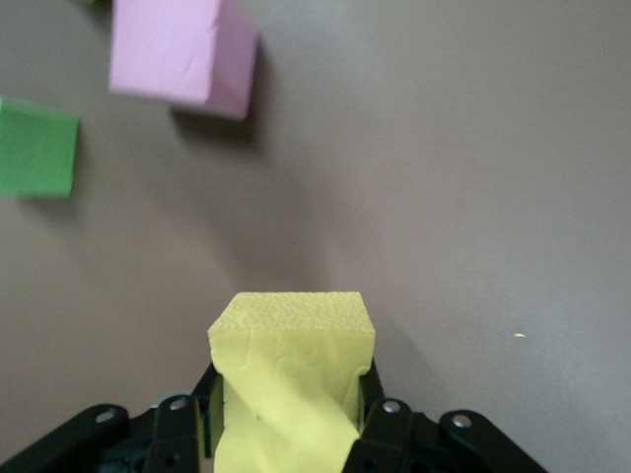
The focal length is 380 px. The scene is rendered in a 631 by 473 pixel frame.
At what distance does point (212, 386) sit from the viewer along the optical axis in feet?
0.422

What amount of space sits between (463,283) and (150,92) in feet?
0.745

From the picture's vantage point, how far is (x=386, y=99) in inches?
9.73

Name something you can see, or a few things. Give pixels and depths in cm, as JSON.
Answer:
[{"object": "yellow block", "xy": [291, 370], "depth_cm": 13.3}]

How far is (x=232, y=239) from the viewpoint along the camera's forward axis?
283 millimetres

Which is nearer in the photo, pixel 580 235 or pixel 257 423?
pixel 257 423

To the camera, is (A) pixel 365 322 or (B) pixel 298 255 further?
(B) pixel 298 255

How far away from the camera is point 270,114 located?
0.865ft

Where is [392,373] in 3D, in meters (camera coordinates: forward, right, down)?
(0.273, 0.053, 0.095)

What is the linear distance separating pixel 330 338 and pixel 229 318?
39 mm

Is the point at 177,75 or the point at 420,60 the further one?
the point at 420,60

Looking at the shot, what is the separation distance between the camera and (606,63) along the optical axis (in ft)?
0.722

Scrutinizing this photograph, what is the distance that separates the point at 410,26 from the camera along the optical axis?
0.238m

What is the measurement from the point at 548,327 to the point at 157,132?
0.305 metres

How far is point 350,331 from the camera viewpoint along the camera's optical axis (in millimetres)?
134

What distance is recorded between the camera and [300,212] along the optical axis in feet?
0.884

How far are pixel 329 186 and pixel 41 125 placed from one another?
20.8cm

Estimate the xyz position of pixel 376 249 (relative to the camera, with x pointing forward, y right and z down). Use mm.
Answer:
(262, 39, 6)
